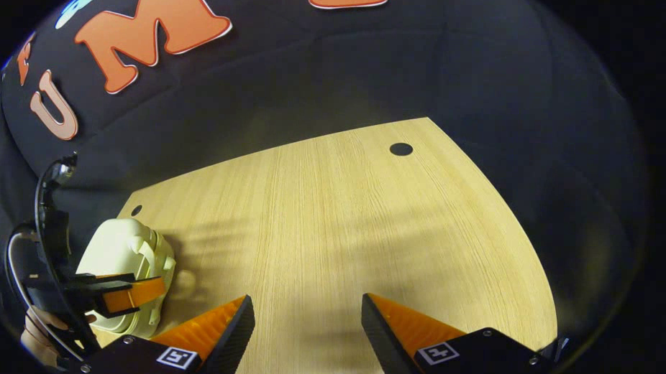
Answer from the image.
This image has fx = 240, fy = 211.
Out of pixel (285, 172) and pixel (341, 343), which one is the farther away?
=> pixel (285, 172)
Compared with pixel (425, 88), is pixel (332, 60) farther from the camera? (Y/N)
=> N
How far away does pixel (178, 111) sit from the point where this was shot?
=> 44.4 cm
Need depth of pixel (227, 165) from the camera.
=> 63.4 cm
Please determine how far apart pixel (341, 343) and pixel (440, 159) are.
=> 45.6 cm
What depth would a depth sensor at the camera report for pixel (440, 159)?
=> 48.5 cm
